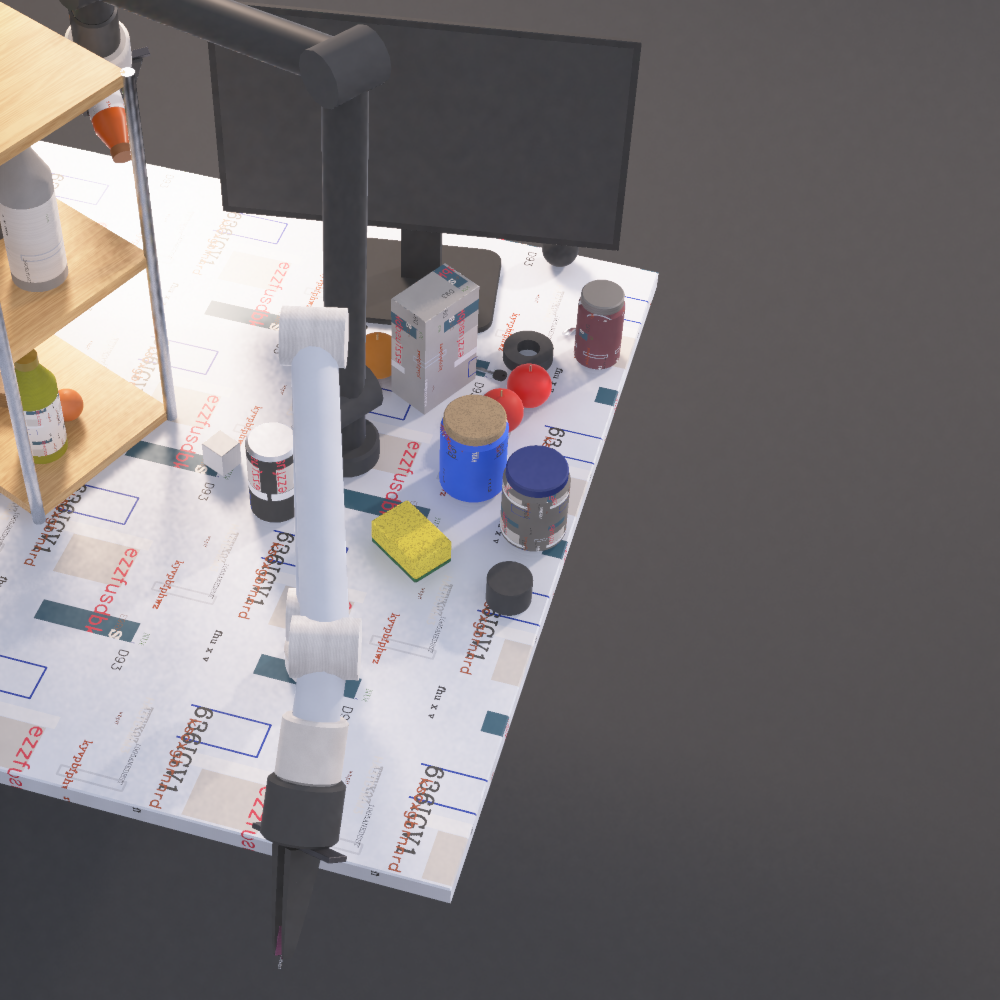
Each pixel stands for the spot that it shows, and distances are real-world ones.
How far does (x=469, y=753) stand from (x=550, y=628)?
3.052 feet

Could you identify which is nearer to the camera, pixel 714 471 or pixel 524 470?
pixel 524 470

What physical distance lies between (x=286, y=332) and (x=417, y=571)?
0.470 meters

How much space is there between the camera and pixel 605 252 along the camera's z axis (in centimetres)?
374.8

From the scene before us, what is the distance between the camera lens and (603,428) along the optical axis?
256.4 cm

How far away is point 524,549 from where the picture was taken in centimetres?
241.0

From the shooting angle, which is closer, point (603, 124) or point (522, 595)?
point (522, 595)

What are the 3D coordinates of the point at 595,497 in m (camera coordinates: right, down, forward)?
(0.164, -0.004, 3.326)

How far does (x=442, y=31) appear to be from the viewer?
7.888 feet

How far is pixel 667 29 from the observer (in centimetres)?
424.5

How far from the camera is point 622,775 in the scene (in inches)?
116.23

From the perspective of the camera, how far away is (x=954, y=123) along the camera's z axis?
4.062m

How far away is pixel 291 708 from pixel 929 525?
57.49 inches

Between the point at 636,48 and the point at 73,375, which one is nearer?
the point at 636,48

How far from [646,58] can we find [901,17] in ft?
1.993

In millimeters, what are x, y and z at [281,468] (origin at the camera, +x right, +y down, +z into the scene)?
(-266, -38, 2355)

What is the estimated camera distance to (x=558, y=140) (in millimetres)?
2510

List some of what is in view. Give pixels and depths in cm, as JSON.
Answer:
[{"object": "monitor", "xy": [443, 143], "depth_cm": 253.4}, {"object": "cylinder", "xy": [509, 588], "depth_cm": 232.9}]
